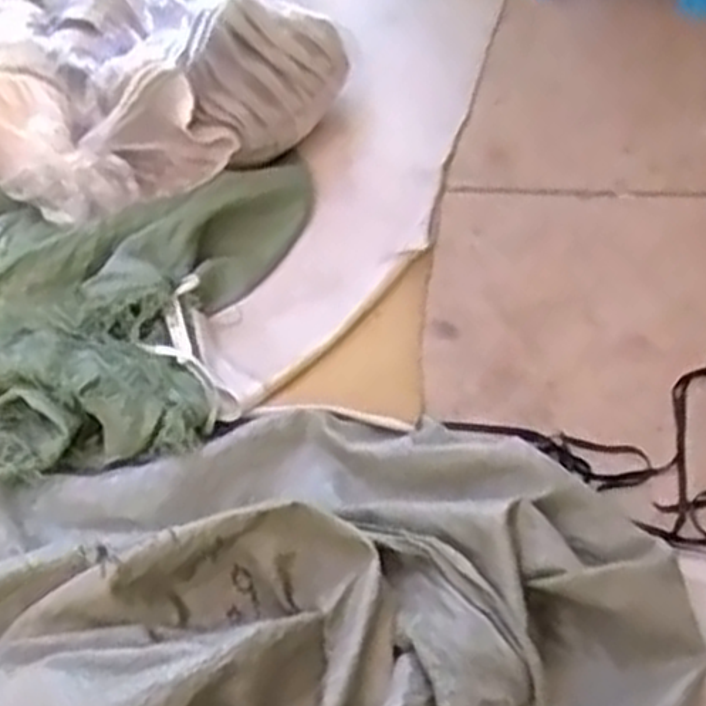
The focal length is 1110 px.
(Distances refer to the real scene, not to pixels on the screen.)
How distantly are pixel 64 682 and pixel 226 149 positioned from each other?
2.221 ft

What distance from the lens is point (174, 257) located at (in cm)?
115.5

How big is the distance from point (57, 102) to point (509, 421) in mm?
596

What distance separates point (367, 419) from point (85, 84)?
19.72 inches

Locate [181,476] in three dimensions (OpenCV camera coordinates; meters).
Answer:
(-0.147, 0.106, 0.964)

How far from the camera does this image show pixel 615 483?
3.231 ft

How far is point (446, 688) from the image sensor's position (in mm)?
715

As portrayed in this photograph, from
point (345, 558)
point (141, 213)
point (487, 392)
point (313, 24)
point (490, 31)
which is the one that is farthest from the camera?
point (490, 31)

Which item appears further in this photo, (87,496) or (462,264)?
(462,264)

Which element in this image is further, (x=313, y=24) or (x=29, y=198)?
(x=313, y=24)

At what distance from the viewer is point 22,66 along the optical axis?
1.213m

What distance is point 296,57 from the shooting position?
1.344m

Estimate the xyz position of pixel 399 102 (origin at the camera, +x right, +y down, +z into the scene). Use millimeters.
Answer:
(62, -329, 1451)

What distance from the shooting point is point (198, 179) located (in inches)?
49.18

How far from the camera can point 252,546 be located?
866mm

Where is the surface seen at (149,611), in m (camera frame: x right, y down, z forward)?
(-0.151, 0.192, 0.837)

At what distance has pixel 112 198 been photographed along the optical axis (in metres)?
1.245

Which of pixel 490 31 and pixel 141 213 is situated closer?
pixel 141 213

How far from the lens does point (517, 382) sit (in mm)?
1086

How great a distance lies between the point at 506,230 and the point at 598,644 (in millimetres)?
555

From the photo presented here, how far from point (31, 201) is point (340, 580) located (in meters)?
0.643

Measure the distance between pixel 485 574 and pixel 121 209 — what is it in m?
0.617

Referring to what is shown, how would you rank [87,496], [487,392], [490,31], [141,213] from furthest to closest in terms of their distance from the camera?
[490,31] → [141,213] → [487,392] → [87,496]
